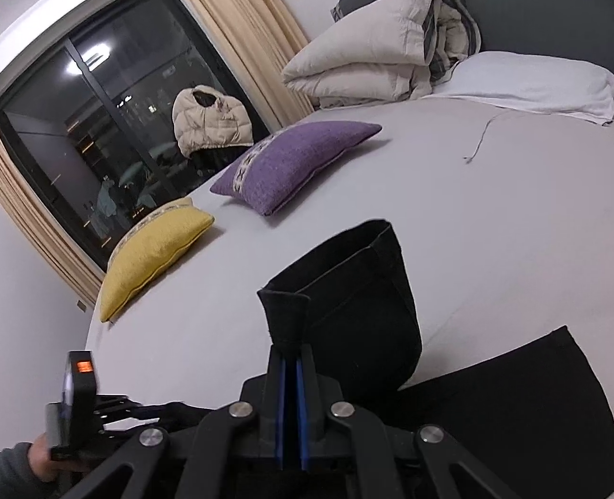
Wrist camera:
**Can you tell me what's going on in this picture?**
A black gripper is held over a bed where dark fabric is lying, with two colourful cushions, folded bedding and a window farther back.

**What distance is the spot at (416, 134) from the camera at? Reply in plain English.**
Looks like 72.8 cm.

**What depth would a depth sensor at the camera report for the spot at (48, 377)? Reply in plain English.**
Somewhere near 109.8 cm.

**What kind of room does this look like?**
A bedroom

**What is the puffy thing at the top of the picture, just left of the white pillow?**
It is a folded, light-coloured quilt or comforter.

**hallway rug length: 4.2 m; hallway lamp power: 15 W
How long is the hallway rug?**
The hallway rug is 4.2 m long.

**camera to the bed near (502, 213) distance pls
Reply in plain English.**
Its depth is about 36.9 cm.

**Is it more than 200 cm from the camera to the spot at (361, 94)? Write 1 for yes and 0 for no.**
0

